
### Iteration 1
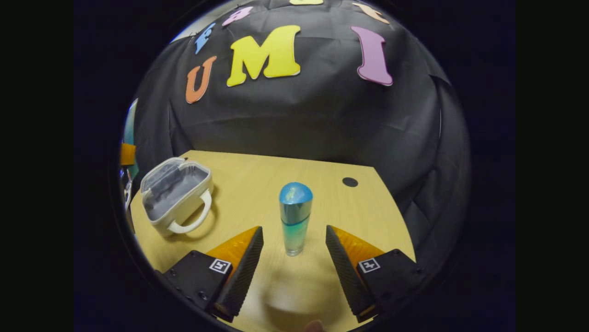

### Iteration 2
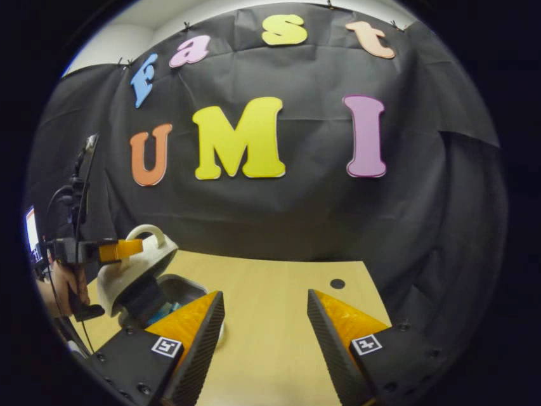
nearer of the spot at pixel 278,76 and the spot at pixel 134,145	spot at pixel 278,76
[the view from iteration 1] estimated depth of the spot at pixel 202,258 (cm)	7
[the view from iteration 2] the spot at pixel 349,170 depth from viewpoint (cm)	66
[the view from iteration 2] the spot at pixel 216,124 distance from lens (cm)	70
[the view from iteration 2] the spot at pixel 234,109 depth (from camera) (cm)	68
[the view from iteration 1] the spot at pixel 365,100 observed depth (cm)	46
